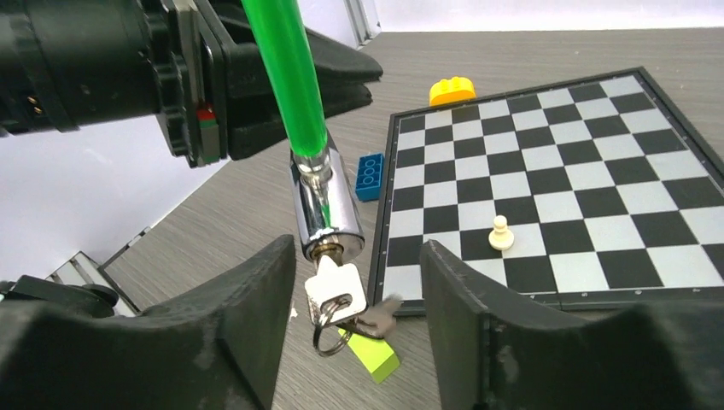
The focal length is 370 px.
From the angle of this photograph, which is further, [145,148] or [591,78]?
[145,148]

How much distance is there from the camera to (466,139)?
44.5cm

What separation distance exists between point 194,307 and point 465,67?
0.616 m

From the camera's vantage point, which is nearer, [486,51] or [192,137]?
[192,137]

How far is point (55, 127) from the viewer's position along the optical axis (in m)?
0.145

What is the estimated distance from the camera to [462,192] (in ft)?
1.275

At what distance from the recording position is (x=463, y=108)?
0.492m

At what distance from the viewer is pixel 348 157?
527mm

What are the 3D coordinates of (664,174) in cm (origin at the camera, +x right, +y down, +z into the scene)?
(27.2, -2.8, 33.0)

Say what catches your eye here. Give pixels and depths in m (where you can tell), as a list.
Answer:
- key ring [327,331]
- blue brick [369,175]: 0.453 m
- chrome lock barrel [329,209]: 0.119 m
- white pawn [500,232]: 0.321 m
- green cable [286,77]

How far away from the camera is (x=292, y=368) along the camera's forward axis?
332 millimetres

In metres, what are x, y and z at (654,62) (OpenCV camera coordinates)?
(0.375, -0.185, 0.472)

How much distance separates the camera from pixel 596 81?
1.472ft

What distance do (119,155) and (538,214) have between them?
0.597 m

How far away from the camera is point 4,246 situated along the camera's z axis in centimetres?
49.9

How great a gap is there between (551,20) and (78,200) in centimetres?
80.6

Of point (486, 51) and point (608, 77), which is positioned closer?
point (608, 77)

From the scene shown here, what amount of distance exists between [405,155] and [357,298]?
0.365 meters
